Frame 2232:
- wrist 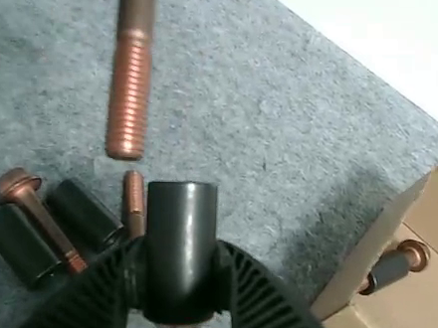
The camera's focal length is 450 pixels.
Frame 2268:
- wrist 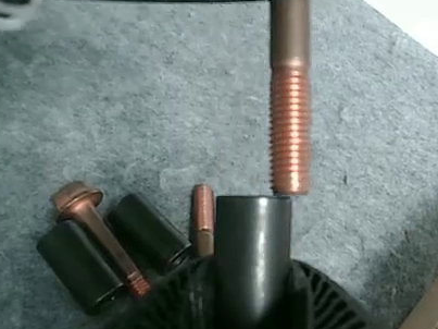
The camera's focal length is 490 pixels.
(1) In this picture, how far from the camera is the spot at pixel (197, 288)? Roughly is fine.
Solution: 113 mm
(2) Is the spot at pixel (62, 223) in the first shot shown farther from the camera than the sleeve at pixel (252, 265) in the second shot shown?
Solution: Yes
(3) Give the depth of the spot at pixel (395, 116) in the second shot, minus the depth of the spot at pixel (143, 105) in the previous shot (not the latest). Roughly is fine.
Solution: 231 mm
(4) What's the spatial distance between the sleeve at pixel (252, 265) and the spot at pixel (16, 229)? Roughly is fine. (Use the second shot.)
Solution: 119 mm
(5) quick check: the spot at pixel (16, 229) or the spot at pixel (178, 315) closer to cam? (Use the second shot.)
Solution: The spot at pixel (178, 315)
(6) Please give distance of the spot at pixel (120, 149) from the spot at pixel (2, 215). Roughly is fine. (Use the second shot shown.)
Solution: 59 mm
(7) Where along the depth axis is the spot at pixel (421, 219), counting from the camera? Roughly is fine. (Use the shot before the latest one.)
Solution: 297 mm
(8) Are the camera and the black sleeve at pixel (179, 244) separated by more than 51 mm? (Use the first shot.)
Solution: Yes
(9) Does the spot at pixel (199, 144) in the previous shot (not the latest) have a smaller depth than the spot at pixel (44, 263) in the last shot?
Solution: No
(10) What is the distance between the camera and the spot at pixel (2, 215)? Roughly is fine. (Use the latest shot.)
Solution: 200 mm
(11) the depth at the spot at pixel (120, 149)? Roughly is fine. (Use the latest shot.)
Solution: 238 mm
